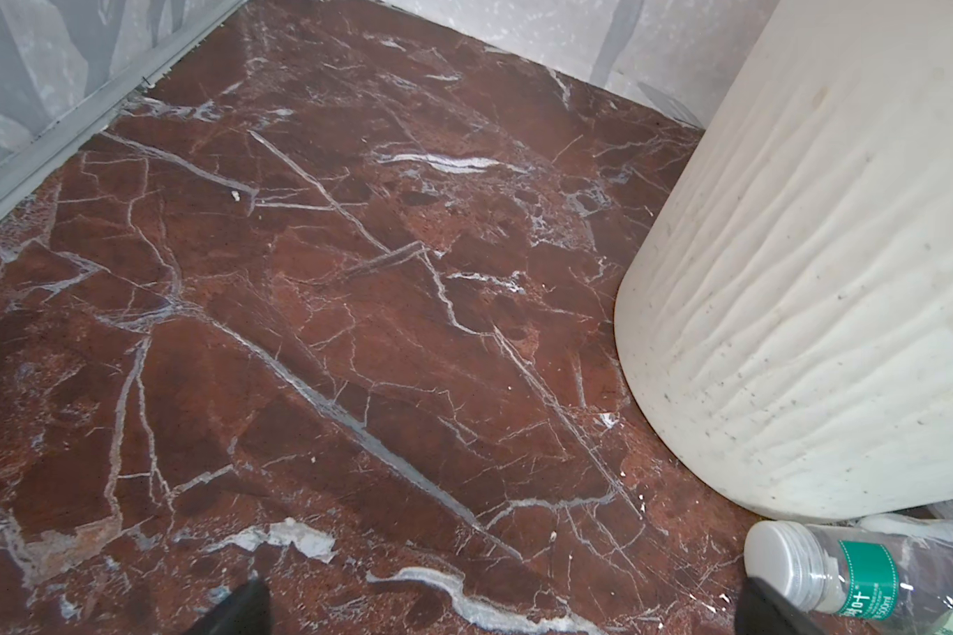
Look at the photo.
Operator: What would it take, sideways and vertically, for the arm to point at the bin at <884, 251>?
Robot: right by 5.2 inches, up by 1.7 inches
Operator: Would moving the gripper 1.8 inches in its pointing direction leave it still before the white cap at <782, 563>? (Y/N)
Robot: Y
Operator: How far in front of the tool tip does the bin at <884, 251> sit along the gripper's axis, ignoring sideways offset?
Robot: about 3.6 inches
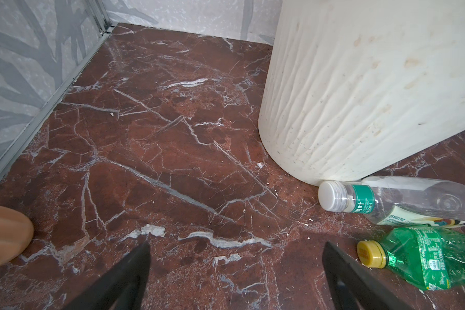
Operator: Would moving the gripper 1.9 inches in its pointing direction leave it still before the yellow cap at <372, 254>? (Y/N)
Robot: Y
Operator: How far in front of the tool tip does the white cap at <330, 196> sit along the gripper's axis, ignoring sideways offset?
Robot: about 4.9 inches
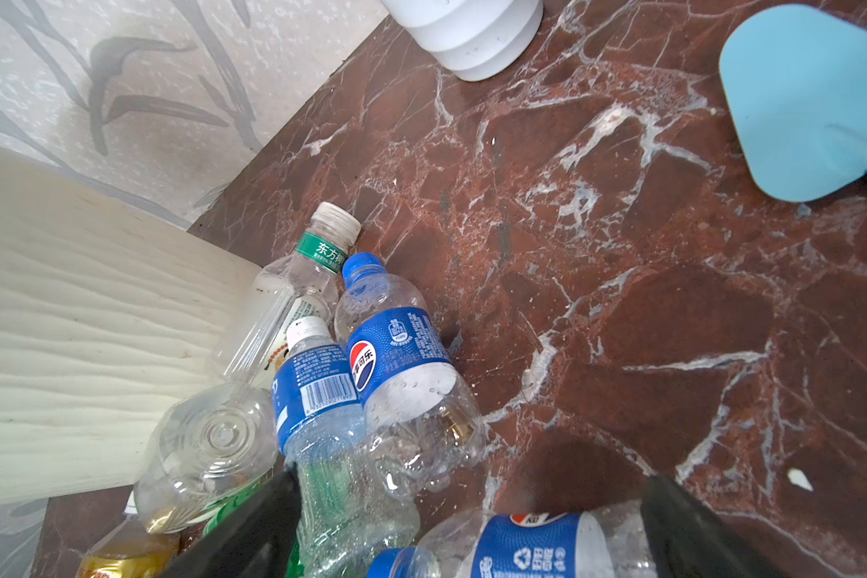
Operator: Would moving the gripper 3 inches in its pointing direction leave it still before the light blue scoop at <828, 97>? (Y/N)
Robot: Y
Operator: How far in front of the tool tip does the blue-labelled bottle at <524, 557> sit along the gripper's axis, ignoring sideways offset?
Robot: about 0.4 inches
